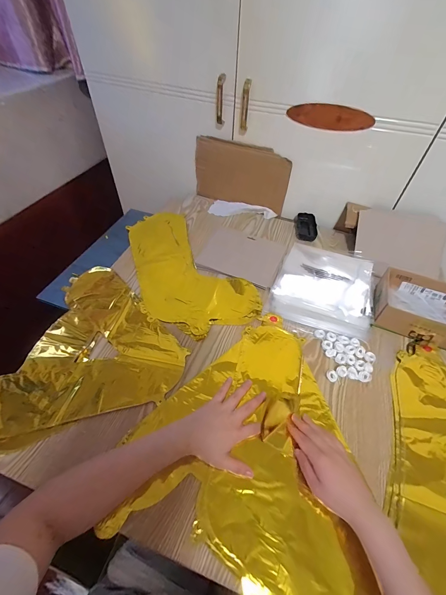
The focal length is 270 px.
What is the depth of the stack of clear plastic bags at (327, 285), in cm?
63.7
